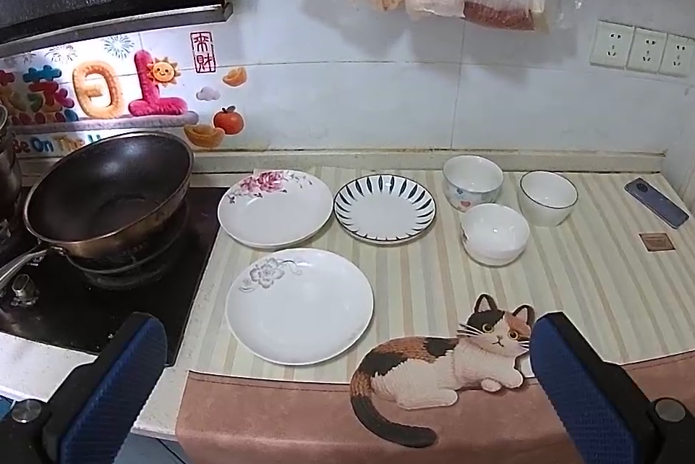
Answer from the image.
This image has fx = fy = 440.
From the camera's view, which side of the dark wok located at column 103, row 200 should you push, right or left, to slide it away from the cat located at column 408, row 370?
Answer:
right
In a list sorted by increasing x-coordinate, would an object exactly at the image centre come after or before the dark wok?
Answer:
after
